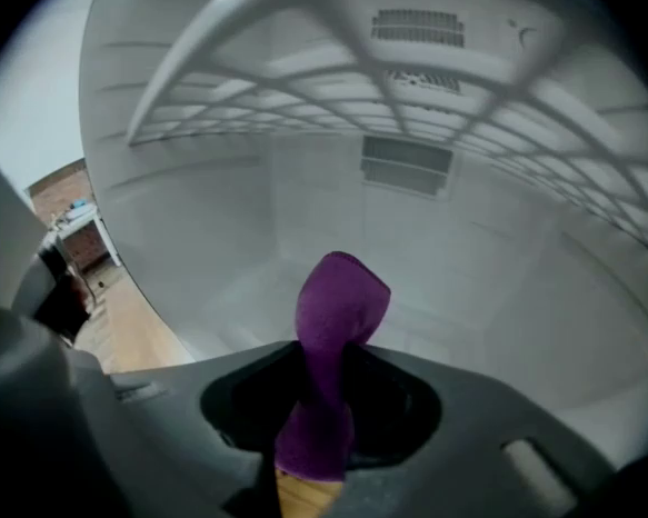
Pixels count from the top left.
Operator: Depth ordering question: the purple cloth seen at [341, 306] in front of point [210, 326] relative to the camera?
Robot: Yes.
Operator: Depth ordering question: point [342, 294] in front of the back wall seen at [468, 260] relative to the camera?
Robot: Yes.
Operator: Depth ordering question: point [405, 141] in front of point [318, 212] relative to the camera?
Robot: Yes.
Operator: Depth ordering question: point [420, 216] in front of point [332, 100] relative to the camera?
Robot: No.
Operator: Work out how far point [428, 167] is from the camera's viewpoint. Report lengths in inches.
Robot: 5.4 inches.
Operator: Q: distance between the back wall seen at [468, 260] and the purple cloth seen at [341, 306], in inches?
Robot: 6.4 inches.
